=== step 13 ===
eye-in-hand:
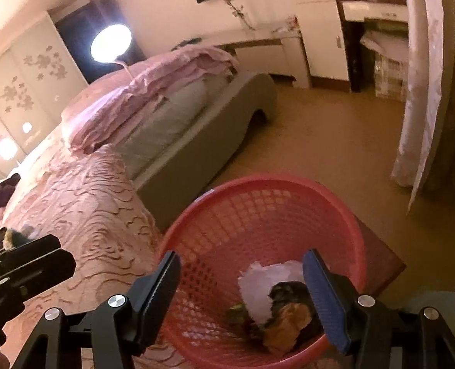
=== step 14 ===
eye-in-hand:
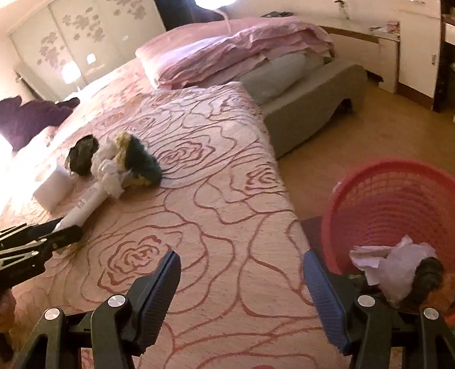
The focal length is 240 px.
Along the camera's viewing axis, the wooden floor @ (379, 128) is 1065 mm out.
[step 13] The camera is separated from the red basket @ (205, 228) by 283 mm.
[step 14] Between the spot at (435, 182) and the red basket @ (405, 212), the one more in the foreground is the spot at (435, 182).
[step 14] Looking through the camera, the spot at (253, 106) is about 359 mm away.
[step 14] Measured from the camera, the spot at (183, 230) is 203 mm away.
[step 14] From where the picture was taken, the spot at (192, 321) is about 144 mm away.
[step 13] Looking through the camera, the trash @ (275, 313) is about 174 mm away.
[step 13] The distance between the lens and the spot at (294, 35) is 1245 mm.
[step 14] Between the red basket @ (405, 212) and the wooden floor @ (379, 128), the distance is 1047 mm.
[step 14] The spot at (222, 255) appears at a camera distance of 176 mm.
